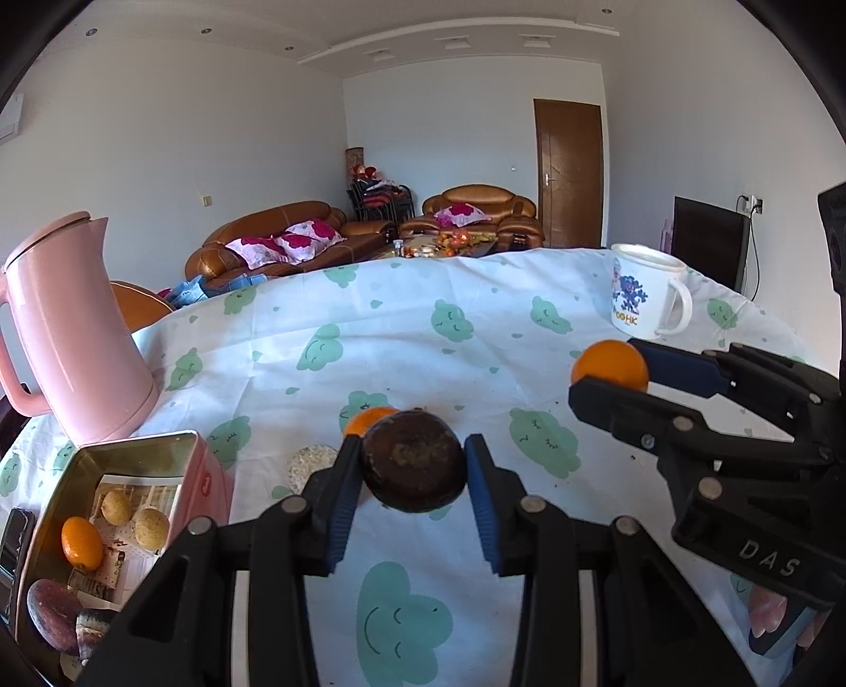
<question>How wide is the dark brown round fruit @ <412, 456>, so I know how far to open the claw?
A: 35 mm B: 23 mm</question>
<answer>A</answer>
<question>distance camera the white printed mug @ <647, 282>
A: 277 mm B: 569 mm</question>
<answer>A</answer>
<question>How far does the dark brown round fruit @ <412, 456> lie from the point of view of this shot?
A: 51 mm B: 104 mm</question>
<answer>B</answer>
